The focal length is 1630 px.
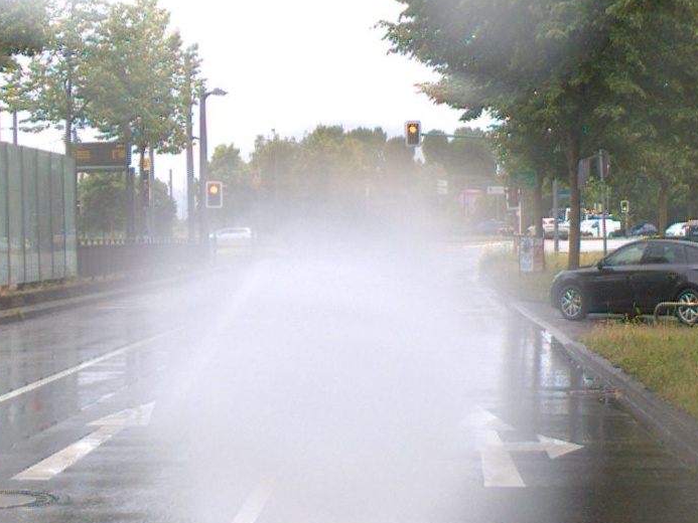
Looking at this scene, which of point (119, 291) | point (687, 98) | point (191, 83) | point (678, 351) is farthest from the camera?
point (191, 83)

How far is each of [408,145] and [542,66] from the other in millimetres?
29263

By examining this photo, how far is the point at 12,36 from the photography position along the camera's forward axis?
27.3 metres

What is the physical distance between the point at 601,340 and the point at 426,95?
2646cm

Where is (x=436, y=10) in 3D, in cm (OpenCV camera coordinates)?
(198, -538, 3641)

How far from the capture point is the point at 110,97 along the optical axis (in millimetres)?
38670

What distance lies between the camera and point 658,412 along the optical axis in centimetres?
1411

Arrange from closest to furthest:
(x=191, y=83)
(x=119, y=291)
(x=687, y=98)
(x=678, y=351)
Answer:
1. (x=678, y=351)
2. (x=687, y=98)
3. (x=119, y=291)
4. (x=191, y=83)

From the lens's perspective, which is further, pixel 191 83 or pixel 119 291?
pixel 191 83

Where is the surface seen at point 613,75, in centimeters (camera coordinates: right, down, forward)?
(586, -392, 3563)

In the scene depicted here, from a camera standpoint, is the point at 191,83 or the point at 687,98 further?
the point at 191,83

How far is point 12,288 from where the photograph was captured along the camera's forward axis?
3054cm

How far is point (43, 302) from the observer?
32551 mm

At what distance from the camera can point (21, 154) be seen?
32.1 m

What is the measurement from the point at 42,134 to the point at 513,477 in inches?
1163

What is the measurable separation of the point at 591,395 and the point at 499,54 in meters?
21.8

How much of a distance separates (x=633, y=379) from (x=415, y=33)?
2119 centimetres

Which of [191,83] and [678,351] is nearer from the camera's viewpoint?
[678,351]

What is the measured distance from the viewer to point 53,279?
113 feet

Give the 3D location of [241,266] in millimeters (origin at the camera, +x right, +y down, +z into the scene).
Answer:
(-4268, 161, 65133)

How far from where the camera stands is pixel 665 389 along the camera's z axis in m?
15.0

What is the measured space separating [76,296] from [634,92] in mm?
12750

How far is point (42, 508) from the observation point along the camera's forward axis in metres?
9.70
